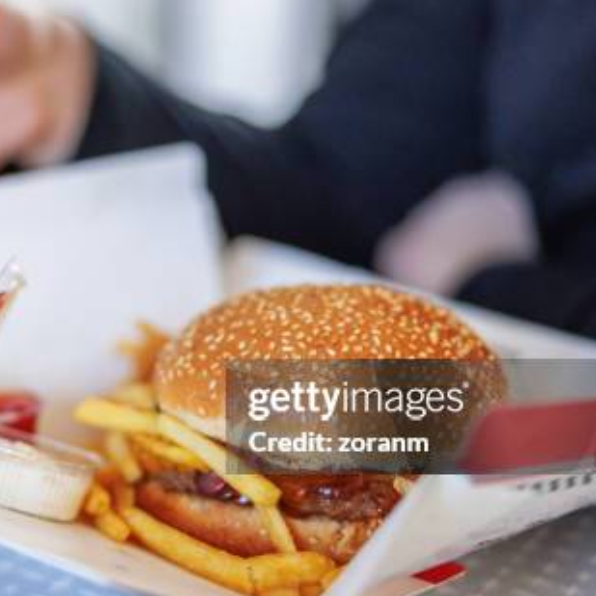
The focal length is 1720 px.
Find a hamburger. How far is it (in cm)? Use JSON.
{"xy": [284, 336], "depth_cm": 54.6}
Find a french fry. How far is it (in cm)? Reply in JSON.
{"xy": [189, 552], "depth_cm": 52.5}
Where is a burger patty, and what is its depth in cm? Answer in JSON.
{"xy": [301, 492], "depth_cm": 52.3}
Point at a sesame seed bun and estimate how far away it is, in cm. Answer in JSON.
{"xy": [303, 340], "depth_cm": 54.2}
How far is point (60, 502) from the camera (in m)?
0.539
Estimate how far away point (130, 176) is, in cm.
68.3
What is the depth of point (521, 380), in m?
0.566
